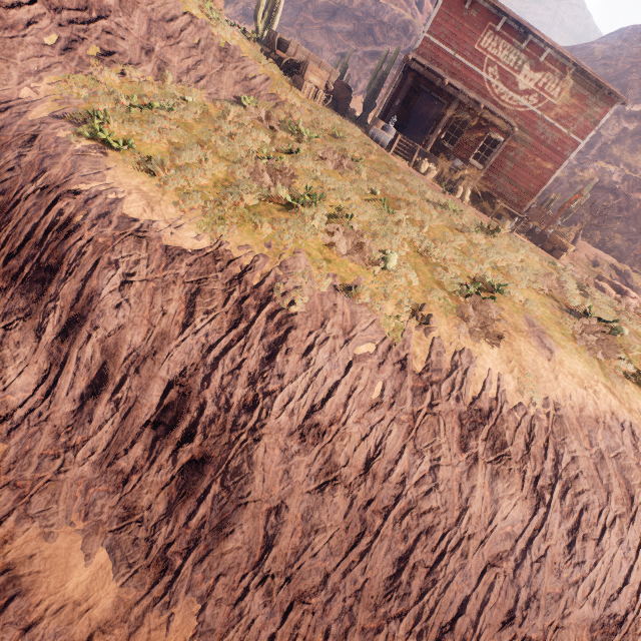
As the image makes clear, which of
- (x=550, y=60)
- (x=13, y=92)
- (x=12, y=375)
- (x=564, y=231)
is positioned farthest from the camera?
(x=564, y=231)

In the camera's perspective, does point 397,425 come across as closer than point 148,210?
Yes

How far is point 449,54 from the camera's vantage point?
624 inches

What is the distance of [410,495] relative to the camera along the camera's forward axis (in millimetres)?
5914

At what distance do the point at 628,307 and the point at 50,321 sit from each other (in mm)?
18604

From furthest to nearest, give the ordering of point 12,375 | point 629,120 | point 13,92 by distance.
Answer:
point 629,120 > point 13,92 > point 12,375

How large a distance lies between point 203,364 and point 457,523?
552 centimetres

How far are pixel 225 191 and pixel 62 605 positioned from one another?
329 inches

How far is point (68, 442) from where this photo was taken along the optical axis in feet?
20.5

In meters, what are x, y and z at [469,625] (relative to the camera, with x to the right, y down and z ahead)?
(2.68, 5.49, 5.77)

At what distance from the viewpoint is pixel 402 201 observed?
426 inches

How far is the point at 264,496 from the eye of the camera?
595 cm

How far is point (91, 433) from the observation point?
6270 millimetres

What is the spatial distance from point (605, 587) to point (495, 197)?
18.1 meters

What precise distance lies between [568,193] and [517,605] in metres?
36.3

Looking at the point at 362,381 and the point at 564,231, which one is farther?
the point at 564,231

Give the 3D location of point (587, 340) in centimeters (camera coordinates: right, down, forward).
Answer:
(727, 53, 873)

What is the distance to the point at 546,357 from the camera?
8.04 metres

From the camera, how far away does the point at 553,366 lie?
7879 mm

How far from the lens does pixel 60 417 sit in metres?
6.29

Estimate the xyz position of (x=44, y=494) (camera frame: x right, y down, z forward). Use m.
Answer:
(-5.04, 3.17, 5.86)

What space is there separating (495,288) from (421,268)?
2.27 meters

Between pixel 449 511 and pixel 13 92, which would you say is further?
pixel 13 92
